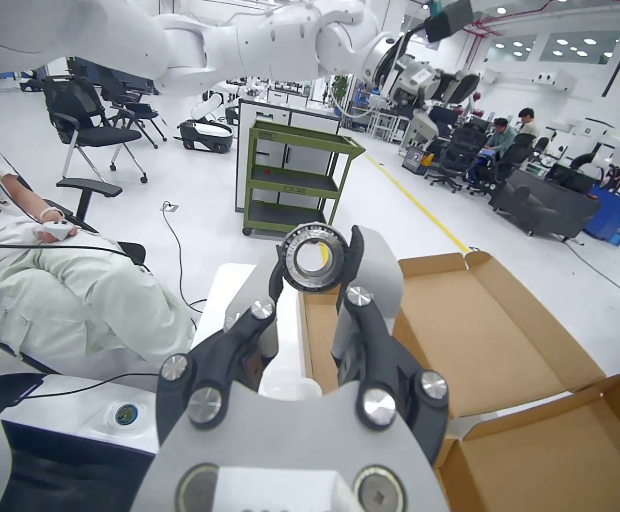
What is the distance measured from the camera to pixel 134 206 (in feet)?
5.84

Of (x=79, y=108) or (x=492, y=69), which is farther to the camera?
(x=492, y=69)

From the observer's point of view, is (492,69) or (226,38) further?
(492,69)

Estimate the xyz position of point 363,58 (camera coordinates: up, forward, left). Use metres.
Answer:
(0.302, 0.365, -0.098)

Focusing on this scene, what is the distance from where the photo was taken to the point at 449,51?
15.702 feet

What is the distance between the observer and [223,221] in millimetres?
1824

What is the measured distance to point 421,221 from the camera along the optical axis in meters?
2.28

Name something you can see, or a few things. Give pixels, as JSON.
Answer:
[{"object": "ring-shaped bearing", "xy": [313, 282]}]

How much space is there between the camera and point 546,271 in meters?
1.86

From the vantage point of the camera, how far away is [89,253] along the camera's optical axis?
0.54 metres

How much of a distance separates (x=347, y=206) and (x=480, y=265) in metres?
1.80

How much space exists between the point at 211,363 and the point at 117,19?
0.40 m

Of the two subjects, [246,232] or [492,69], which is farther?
[492,69]

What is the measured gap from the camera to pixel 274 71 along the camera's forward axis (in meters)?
0.41

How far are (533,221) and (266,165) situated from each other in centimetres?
276.9

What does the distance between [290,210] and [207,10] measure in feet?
20.11

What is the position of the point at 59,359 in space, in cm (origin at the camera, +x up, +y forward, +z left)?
(-30.5, 55.7, 64.2)

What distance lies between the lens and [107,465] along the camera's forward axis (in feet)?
1.54
